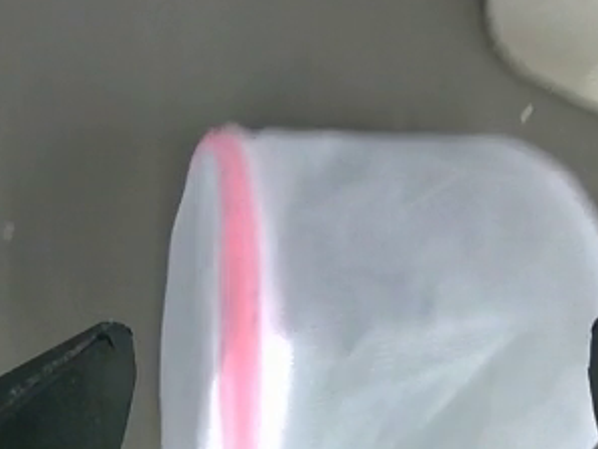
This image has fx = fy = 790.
How much is the distance from the spot at (240, 367) to the spot at (252, 73), in centimeters? Number only.
18.9
Give the pixel coordinates of the laundry bag.
(383, 357)
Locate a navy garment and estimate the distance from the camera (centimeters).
no navy garment in this image
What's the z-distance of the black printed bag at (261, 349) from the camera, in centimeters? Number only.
no black printed bag visible
Straight-line distance, the spot at (75, 186) to the spot at (560, 309), in centimeters? Number only.
22.6
